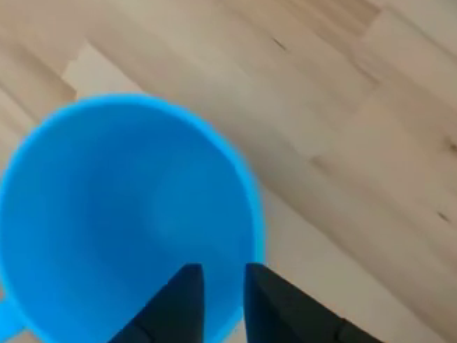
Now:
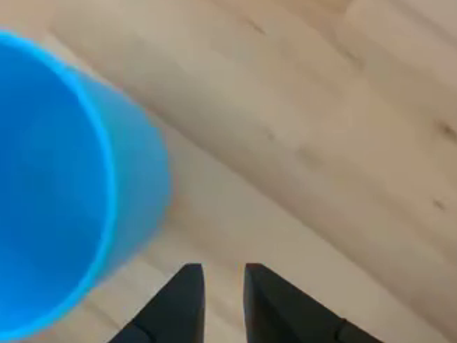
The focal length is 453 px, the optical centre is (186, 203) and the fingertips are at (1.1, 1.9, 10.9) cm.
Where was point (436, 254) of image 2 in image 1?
[441, 263]
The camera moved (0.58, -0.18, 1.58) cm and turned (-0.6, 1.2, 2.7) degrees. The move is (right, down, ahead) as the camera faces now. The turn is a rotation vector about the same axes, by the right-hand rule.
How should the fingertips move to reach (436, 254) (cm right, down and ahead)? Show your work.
Same point in image 1: (441, 263)
Lens distortion: small
With the camera's turn undone = (441, 263) rotated by (0.6, -1.2, -2.7) degrees = (431, 246)
Disparity in y = 246 - 254 = -8 px, too small to triangulate
Depth ~ 19.0 cm
Right of the camera = (x - centre x) * depth / focal length = (436 - 186) * 19.0 / 453 = 10.5 cm
Down from the camera = (y - centre y) * depth / focal length = (254 - 203) * 19.0 / 453 = 2.1 cm
Offset = (right, down, depth) - fingertips = (10.5, 2.1, 19.0) - (1.1, 1.9, 10.9) = (9.4, 0.2, 8.1) cm
Between the fingers? no
